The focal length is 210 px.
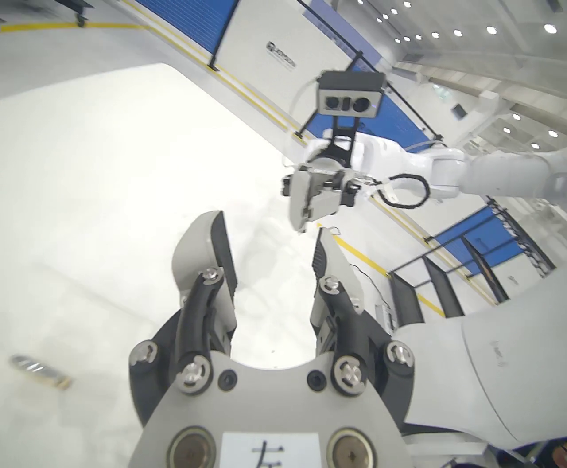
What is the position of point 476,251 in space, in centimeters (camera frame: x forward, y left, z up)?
(137.5, -137.8, -11.8)

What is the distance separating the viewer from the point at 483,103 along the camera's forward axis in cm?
295.0

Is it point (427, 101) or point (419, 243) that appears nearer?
point (419, 243)

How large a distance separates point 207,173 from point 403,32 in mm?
6698

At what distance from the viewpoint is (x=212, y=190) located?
0.41m

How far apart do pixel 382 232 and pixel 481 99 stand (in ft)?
9.22

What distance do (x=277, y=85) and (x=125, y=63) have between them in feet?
4.79

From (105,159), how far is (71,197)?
85mm

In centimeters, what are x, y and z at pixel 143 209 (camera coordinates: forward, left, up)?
(30.0, 19.0, 3.5)

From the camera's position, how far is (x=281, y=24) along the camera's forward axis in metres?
1.92

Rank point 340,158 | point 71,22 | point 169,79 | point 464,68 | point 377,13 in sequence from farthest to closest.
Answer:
point 377,13
point 464,68
point 71,22
point 169,79
point 340,158

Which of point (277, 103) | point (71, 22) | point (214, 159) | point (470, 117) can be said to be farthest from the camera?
point (470, 117)

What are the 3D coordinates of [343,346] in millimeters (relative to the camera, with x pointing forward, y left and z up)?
(67, -22, -36)

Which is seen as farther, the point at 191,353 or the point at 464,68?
the point at 464,68

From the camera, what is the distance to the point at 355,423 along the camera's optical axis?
0.170ft

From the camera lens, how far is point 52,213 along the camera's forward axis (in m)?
0.23

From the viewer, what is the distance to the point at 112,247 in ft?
0.82

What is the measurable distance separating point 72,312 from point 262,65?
9.037 ft

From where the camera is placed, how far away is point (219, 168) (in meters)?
0.46

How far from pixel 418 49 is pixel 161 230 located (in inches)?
273.48

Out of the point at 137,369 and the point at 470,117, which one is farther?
the point at 470,117

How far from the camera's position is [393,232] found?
2.88 m

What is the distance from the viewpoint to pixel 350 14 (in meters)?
4.27
